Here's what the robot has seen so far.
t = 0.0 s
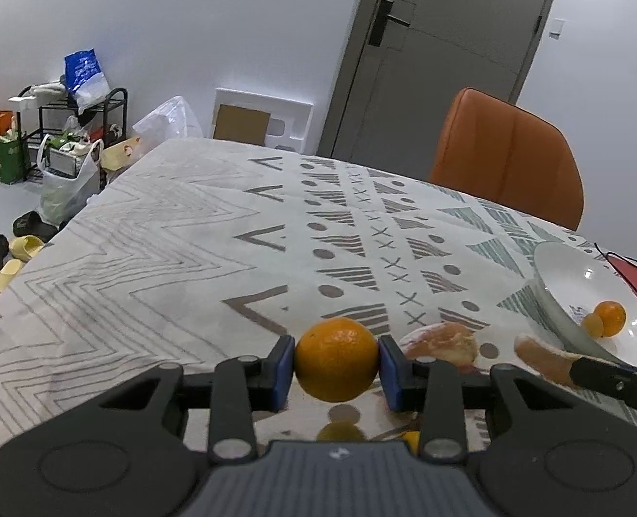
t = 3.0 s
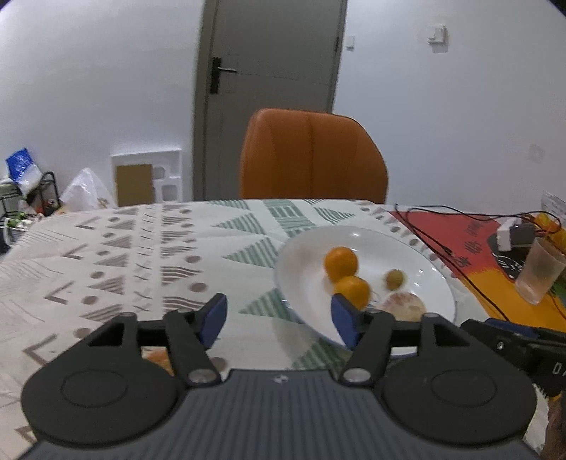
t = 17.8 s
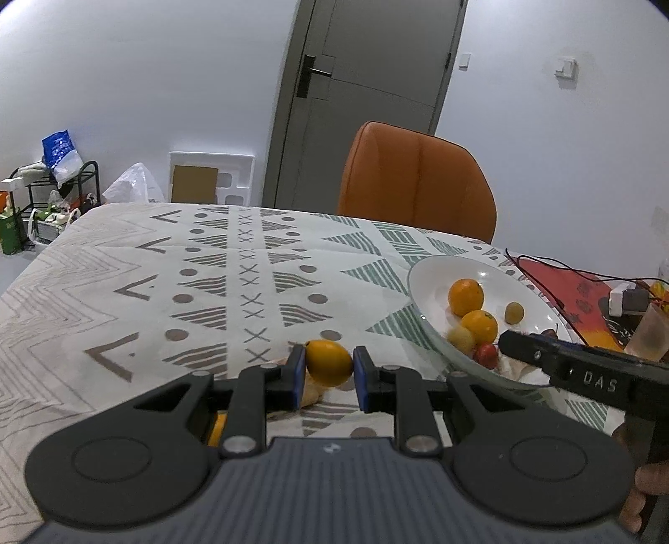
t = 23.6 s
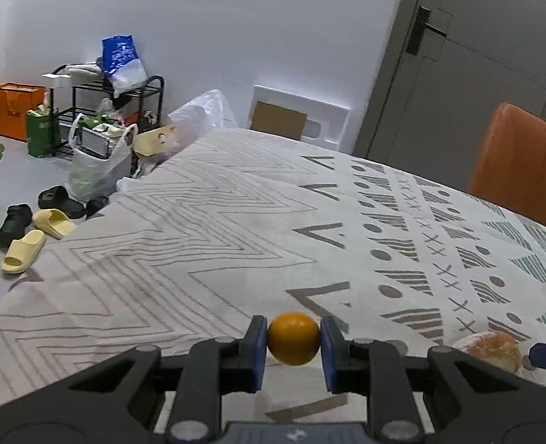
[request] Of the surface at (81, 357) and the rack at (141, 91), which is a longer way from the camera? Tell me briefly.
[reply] The rack at (141, 91) is deeper.
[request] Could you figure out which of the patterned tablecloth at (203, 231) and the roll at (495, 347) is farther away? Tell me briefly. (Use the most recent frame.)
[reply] The patterned tablecloth, by depth.
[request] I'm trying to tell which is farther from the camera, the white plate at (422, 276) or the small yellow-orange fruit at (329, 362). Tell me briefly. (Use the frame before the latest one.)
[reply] Looks like the white plate.
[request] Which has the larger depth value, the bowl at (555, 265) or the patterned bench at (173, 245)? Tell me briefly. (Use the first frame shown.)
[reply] The bowl lies farther out.
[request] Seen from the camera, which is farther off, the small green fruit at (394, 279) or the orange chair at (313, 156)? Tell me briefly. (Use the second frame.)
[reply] The orange chair, by depth.
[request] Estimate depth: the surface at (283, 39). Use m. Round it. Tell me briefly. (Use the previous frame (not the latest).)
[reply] Approximately 1.17 m.
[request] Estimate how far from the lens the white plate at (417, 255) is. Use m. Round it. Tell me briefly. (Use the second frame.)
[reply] I'd estimate 0.31 m.
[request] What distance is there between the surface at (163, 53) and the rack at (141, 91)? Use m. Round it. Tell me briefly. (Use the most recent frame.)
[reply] About 0.25 m, straight-line.
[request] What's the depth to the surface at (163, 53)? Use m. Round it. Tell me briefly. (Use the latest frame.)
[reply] Depth: 1.60 m.
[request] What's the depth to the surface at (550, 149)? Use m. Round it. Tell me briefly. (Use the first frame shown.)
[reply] 0.72 m from the camera.
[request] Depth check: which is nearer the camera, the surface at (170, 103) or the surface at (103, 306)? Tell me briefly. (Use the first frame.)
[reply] Going with the surface at (103, 306).
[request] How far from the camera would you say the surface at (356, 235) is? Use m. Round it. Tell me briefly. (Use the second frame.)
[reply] Estimated at 0.34 m.
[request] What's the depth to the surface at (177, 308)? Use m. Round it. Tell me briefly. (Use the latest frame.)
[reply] Roughly 0.20 m.
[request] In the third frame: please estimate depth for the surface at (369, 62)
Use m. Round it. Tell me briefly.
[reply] I'd estimate 1.31 m.
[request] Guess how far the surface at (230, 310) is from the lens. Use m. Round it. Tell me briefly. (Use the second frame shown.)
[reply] It's roughly 0.25 m from the lens.
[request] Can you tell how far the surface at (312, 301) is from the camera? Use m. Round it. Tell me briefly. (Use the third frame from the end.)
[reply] Maybe 0.27 m.
